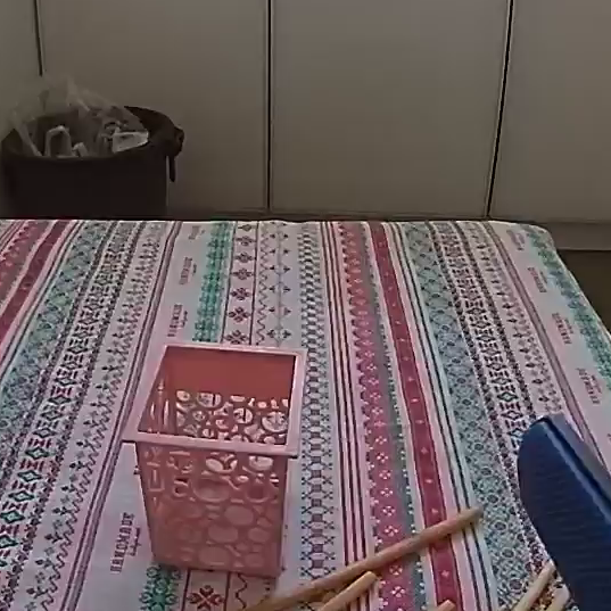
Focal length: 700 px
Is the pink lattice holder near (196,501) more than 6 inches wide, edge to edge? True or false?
False
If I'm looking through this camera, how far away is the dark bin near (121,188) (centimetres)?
97.1
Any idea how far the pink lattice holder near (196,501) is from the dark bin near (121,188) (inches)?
27.8
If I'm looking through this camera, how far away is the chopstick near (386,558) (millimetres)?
336
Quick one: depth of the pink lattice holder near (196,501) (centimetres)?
30.6
